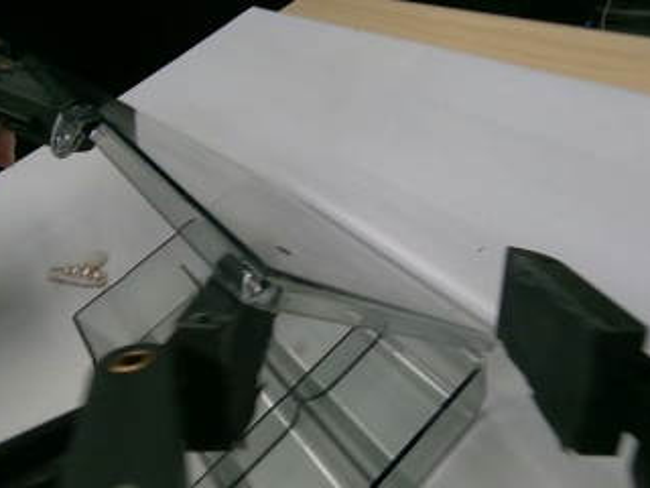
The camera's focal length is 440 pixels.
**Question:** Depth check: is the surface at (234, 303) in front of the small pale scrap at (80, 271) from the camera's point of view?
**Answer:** Yes.

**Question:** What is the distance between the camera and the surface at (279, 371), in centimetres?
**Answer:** 23.8 cm.

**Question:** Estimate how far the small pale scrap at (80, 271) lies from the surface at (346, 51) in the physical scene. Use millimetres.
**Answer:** 312 mm.

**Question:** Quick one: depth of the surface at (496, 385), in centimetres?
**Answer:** 19.9 cm.

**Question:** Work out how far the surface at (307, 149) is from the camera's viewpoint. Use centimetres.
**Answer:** 35.6 cm.

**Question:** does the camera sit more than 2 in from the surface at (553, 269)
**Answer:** Yes.

